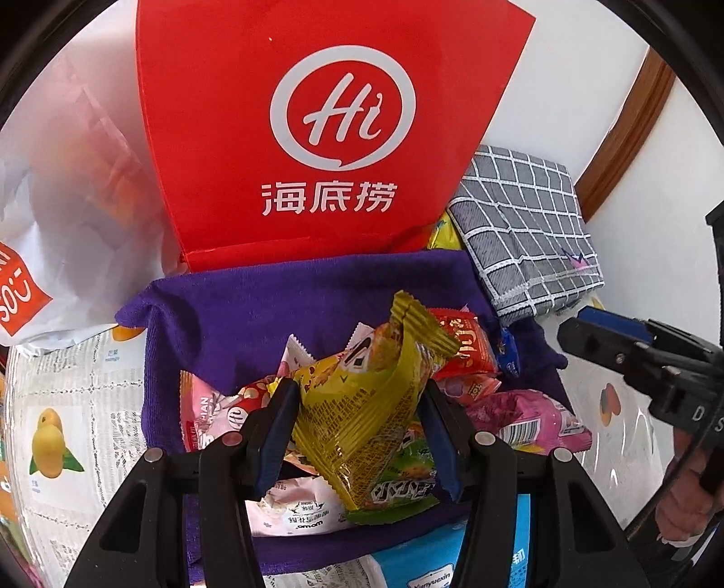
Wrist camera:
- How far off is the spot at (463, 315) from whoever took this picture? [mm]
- 214 millimeters.
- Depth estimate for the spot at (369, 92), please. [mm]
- 117 millimeters.
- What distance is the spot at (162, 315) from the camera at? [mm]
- 166 millimeters.
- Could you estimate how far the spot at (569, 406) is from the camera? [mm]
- 193 millimeters.
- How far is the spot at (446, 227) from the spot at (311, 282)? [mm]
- 151 millimeters.
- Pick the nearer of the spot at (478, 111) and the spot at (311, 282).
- The spot at (478, 111).
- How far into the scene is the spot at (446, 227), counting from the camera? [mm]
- 267 millimeters.
